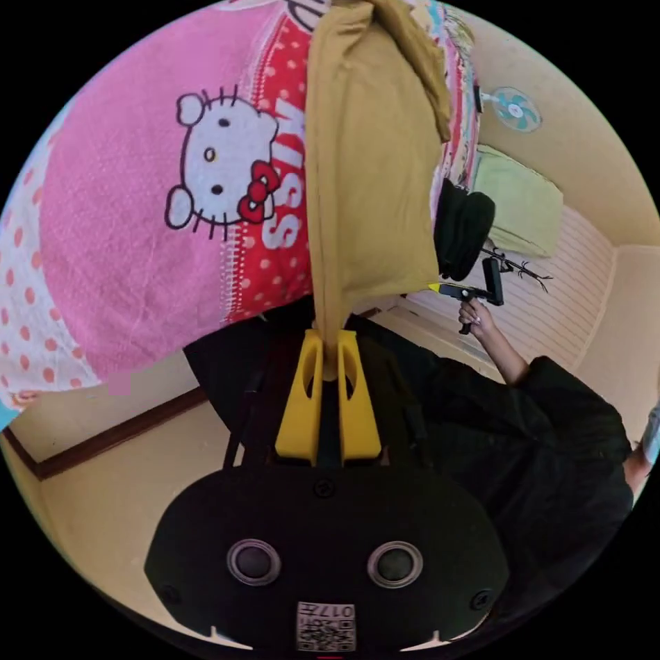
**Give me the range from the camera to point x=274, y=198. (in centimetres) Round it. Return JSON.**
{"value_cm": 10}

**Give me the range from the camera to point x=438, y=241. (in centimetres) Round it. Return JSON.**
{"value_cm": 52}

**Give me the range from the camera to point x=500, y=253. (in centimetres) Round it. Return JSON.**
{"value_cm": 167}

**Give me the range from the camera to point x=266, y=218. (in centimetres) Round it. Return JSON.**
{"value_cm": 11}

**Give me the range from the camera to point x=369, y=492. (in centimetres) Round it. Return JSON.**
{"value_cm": 4}

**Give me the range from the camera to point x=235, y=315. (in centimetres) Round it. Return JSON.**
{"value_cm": 15}

